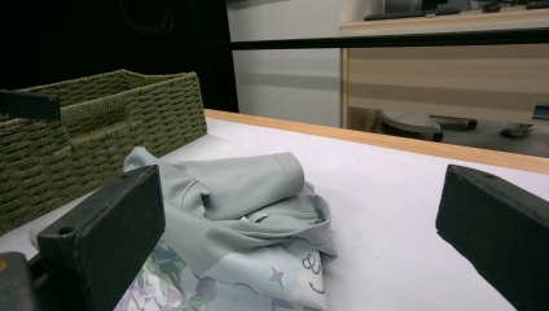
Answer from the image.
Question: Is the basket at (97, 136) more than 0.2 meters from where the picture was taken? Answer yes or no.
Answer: Yes.

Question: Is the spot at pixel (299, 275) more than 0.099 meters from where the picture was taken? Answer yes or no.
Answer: Yes.

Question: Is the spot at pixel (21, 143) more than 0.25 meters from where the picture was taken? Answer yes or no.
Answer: Yes.

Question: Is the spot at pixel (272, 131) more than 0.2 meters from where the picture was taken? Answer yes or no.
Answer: Yes.

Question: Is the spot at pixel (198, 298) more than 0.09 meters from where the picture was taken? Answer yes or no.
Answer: Yes.

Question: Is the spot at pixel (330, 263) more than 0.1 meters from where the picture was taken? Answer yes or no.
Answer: Yes.

